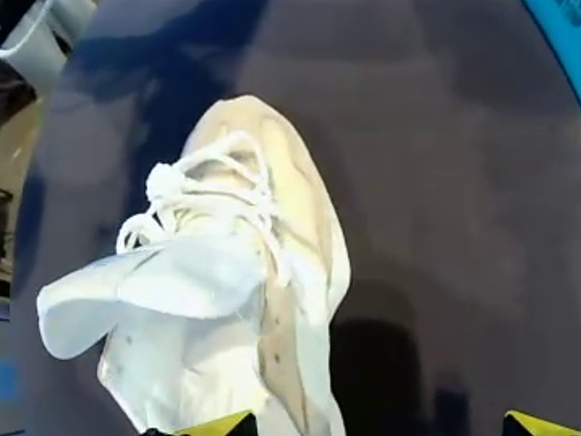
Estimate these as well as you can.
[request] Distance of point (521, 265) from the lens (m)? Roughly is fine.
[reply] approximately 0.20 meters
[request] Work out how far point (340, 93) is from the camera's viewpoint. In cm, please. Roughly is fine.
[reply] approximately 27 centimeters
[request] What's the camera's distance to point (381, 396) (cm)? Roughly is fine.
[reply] approximately 19 centimeters
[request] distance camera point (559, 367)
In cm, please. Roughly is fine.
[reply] approximately 17 centimeters
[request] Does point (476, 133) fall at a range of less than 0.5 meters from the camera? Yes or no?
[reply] yes
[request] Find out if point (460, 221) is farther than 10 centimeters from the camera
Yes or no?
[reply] yes
